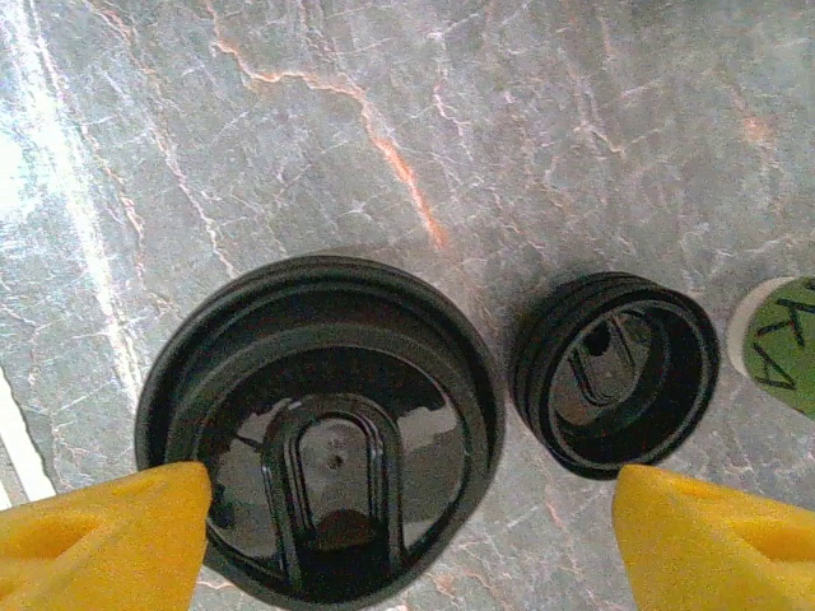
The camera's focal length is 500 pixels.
Prompt: Sweeping across the image from its left edge, which of the green cup or the black lid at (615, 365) would the gripper draw level with first?
Response: the black lid

Prompt: Turning the picture a quarter turn counterclockwise, is the green cup then below or above the black lid?
Response: above

